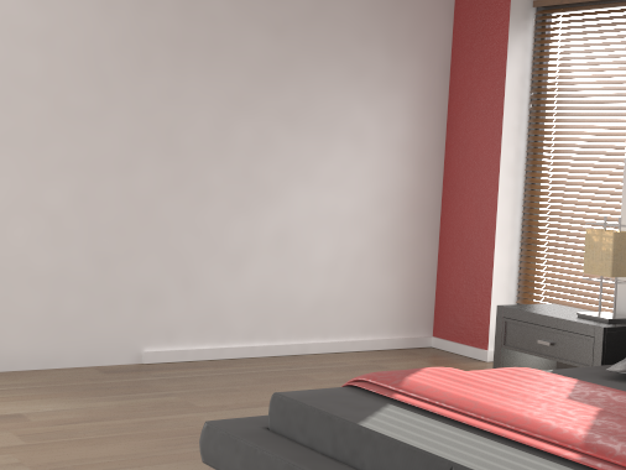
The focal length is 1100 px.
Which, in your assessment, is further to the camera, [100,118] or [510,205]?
[510,205]

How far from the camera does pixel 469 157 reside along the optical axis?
6.46m

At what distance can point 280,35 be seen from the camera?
19.5 feet

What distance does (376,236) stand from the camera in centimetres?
642

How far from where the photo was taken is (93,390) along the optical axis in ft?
16.4

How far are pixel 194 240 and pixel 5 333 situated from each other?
105cm

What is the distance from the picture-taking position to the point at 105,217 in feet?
18.0

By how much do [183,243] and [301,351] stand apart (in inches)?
37.9

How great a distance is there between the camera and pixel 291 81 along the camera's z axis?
6.01 meters

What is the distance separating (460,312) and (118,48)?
2535 millimetres

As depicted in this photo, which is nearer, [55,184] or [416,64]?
[55,184]

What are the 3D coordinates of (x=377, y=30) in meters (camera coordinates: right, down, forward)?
(0.38, -1.19, 6.29)

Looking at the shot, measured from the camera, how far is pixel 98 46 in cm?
538

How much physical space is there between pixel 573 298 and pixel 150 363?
2.29m

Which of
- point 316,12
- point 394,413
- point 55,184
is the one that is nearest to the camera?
point 394,413

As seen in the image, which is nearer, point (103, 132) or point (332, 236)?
point (103, 132)

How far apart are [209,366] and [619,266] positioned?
211 centimetres

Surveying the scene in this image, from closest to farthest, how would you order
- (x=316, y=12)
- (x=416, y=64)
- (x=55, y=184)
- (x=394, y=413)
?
(x=394, y=413)
(x=55, y=184)
(x=316, y=12)
(x=416, y=64)

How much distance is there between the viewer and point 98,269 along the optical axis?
5.50 m

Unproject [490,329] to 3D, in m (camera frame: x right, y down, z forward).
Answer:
(1.02, 0.54, 6.31)

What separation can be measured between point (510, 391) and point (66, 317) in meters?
2.57

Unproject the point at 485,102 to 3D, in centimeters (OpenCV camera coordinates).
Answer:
(101, -78, 635)

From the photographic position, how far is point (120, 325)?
5.60 metres
